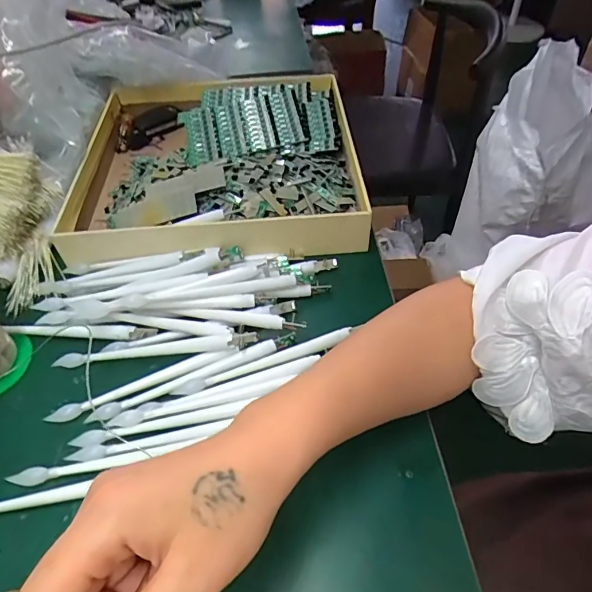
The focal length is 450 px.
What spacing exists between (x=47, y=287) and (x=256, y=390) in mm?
214

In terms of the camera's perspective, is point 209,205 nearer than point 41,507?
No

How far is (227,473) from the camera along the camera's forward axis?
0.648 ft

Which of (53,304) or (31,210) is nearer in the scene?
(53,304)

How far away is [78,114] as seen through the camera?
0.47m

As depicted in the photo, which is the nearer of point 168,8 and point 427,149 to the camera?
point 168,8

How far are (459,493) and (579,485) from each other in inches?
4.38

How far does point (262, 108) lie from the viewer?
1.625 ft

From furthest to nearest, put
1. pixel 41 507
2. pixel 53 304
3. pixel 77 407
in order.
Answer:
pixel 53 304 → pixel 77 407 → pixel 41 507

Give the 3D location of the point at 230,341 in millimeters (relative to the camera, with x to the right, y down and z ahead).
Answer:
(-49, 34, 337)

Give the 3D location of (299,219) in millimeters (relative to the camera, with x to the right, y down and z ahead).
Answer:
(3, -66, 388)

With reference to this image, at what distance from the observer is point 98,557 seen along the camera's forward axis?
0.557ft

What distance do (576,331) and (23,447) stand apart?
0.36 meters

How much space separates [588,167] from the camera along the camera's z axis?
2.069 ft

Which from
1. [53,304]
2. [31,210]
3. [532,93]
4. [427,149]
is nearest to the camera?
[53,304]

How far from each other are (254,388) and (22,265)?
0.24m

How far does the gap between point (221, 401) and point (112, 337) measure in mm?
110

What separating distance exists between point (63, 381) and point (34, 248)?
0.14 meters

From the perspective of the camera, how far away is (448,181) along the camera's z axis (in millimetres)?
1086

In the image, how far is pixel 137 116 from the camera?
555 mm

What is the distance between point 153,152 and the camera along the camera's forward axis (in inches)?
20.38

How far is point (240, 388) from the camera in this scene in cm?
32.7

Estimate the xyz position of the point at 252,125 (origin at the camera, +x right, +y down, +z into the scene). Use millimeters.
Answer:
(-47, -185, 488)
